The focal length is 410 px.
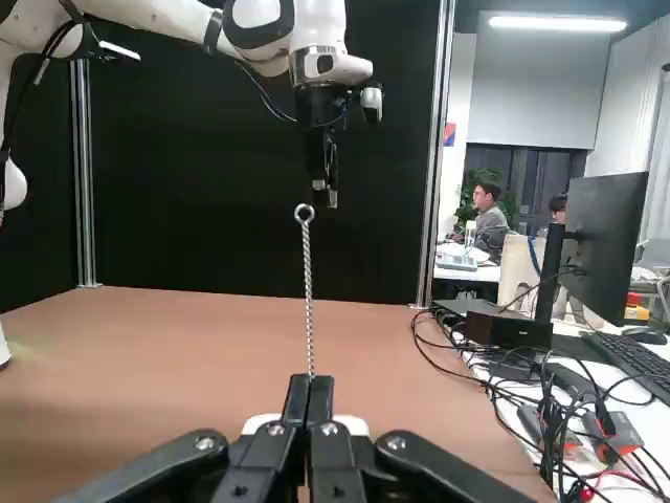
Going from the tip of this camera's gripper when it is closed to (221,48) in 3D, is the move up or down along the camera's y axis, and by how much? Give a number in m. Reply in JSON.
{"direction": "up", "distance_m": 0.397}

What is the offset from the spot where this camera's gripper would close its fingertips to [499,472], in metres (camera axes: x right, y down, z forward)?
(0.237, 0.251, 0.406)

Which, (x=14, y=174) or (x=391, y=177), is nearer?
(x=14, y=174)

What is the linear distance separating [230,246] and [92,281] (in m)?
0.489

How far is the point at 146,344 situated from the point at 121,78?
87.7 cm

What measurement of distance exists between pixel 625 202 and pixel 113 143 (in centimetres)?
143.4

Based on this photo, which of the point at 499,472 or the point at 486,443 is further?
the point at 486,443

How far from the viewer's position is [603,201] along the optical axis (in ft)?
3.209

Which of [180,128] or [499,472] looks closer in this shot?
[499,472]

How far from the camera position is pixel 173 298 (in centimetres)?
129.7

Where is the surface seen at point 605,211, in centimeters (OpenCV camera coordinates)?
(64.3, -10.1, 96.1)

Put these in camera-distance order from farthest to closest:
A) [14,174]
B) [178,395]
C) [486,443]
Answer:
[14,174], [178,395], [486,443]

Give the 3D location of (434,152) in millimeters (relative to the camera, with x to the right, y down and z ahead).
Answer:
(314, -321, 1291)

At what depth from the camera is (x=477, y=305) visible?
1196 millimetres

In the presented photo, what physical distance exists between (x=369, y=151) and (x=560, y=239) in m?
0.616

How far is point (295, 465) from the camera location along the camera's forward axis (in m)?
0.111

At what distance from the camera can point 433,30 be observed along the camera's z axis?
1.223 meters

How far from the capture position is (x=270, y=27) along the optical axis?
1.923 ft

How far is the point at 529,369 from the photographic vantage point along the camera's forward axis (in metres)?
0.883

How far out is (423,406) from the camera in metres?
0.730

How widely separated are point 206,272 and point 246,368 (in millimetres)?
621

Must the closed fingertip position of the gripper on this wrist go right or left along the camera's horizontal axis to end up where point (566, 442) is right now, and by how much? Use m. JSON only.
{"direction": "right", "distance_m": 0.361}

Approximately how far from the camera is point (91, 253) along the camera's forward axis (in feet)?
4.441

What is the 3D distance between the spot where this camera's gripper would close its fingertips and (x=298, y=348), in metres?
0.825

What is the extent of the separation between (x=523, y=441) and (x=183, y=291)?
112.3 centimetres

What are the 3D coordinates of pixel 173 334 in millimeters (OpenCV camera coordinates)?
(-400, 200, 991)

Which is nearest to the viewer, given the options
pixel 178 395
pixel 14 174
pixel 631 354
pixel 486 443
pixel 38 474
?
pixel 38 474
